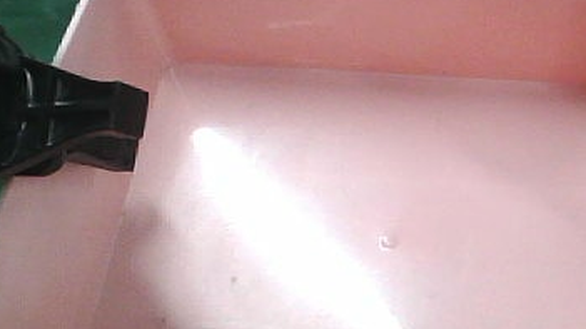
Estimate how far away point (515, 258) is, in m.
0.44
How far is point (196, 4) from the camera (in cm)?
46.7
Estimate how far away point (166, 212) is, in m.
0.46
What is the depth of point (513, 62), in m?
0.49
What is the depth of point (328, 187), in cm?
46.8
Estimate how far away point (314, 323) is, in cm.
42.3
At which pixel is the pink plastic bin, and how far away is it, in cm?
(376, 209), 45.9 cm
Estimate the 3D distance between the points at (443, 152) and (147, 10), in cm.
19.0
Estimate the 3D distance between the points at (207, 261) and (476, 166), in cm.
15.8
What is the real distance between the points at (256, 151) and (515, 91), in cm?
16.1
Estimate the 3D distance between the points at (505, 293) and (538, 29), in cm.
14.7
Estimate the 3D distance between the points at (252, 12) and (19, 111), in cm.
15.6
